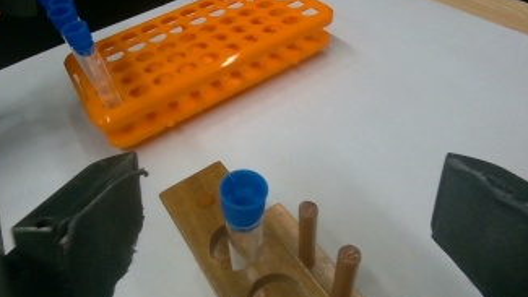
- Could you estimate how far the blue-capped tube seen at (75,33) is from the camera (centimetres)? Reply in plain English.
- The blue-capped tube seen at (75,33) lies at roughly 22.8 cm from the camera.
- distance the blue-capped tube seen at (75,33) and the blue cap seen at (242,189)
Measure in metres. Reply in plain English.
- Taking depth into account, the blue-capped tube seen at (75,33) and the blue cap seen at (242,189) are 0.179 m apart.
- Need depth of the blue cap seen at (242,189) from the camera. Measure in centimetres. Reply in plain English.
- The estimated depth of the blue cap seen at (242,189) from the camera is 11.9 cm.
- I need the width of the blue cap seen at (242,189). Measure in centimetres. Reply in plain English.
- The true width of the blue cap seen at (242,189) is 1.4 cm.
